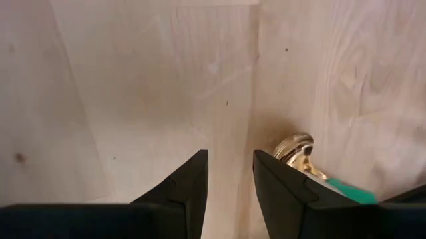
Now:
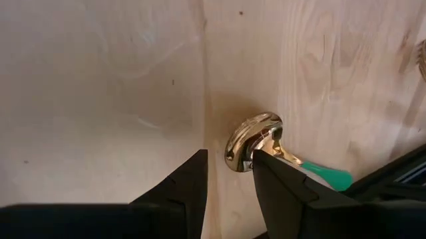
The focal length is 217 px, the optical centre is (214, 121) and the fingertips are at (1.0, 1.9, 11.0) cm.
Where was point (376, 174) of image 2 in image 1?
[401, 197]
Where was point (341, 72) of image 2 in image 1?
[370, 98]
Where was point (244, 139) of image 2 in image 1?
[282, 154]
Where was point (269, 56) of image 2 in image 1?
[307, 84]
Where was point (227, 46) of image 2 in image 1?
[272, 75]
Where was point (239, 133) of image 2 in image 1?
[278, 149]
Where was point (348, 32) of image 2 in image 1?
[378, 65]
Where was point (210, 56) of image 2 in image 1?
[258, 82]
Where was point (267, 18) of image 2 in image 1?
[308, 54]
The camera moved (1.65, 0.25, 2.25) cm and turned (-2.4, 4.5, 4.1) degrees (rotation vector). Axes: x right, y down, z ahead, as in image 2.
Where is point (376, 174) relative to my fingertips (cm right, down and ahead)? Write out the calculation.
In image 1: (401, 197)
Lens distortion: small
With the camera's turn undone = (401, 197) rotated by (2.4, -4.5, -4.1) degrees = (375, 171)
Shift in y = 171 − 174 = -3 px, too small to triangulate
Estimated depth ≈ 25.0 cm
Right of the camera ≈ 19.0 cm
Down from the camera ≈ 6.2 cm
From the fingertips = (right, down, depth) − fingertips = (19.0, 6.2, 25.0) − (1.0, 1.9, 11.0) = (18.0, 4.3, 14.0) cm
Between the fingers? no
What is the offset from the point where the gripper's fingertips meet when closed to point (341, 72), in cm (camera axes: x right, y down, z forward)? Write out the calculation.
In image 1: (370, 98)
Lens distortion: small
With the camera's turn undone = (370, 98) rotated by (2.4, -4.5, -4.1) degrees = (344, 80)
Shift in y = 80 − 72 = 8 px, too small to triangulate
Estimated depth ≈ 16.1 cm
Right of the camera ≈ 9.6 cm
Down from the camera ≈ -3.8 cm
From the fingertips = (right, down, depth) − fingertips = (9.6, -3.8, 16.1) − (1.0, 1.9, 11.0) = (8.6, -5.7, 5.1) cm
Between the fingers? no
